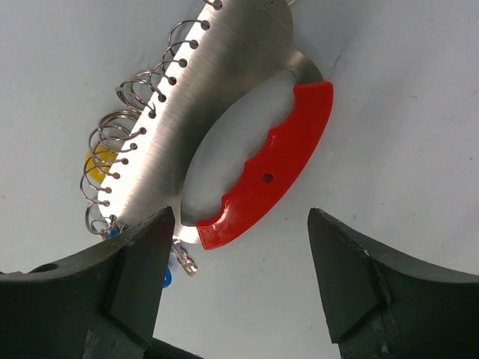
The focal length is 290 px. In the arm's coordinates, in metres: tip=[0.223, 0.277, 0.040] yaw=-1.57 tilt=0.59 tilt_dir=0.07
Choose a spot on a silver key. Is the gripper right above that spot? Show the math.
Silver key: pixel (180, 253)
Where the gripper would land: (242, 199)
Offset right in the picture ≈ -0.040 m
Offset up in the picture ≈ -0.041 m
Picture right, in the arm's axes = (cos(yaw), sin(yaw)) = (cos(-1.57), sin(-1.57)) = (0.001, -1.000)
Picture up, in the arm's axes = (-sin(yaw), cos(yaw)) = (1.000, 0.001)
Move = offset right × picture right + offset up × picture up = -0.040 × (0.001, -1.000) + (-0.041) × (1.000, 0.001) = (-0.041, 0.040) m
New position = tip + move = (0.223, 0.277) + (-0.041, 0.040) = (0.182, 0.317) m
Length of the move = √((-0.041)² + 0.040²) = 0.057 m
Lined up (within 0.02 m)? 0.057 ≥ 0.02, so no
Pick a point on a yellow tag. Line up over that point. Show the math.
Yellow tag: pixel (105, 155)
Where the gripper would land: (242, 199)
Offset right in the picture ≈ -0.077 m
Offset up in the picture ≈ 0.026 m
Picture right, in the arm's axes = (cos(yaw), sin(yaw)) = (cos(-1.57), sin(-1.57)) = (0.001, -1.000)
Picture up, in the arm's axes = (-sin(yaw), cos(yaw)) = (1.000, 0.001)
Move = offset right × picture right + offset up × picture up = -0.077 × (0.001, -1.000) + 0.026 × (1.000, 0.001) = (0.026, 0.077) m
New position = tip + move = (0.223, 0.277) + (0.026, 0.077) = (0.249, 0.354) m
Length of the move = √(0.026² + 0.077²) = 0.081 m
Lined up before the move (within 0.02 m)? 0.081 ≥ 0.02, so no
